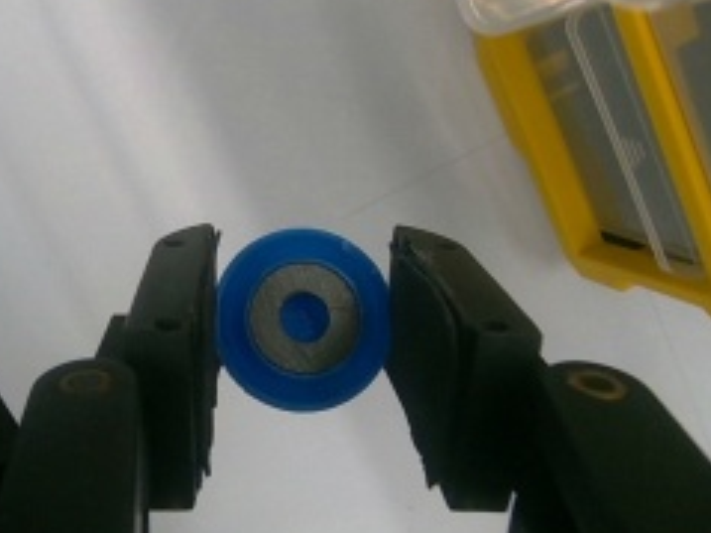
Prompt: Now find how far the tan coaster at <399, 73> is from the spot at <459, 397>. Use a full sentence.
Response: I can't spot any tan coaster.

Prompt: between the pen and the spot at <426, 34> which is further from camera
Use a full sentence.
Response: I don't see any pen in this image.

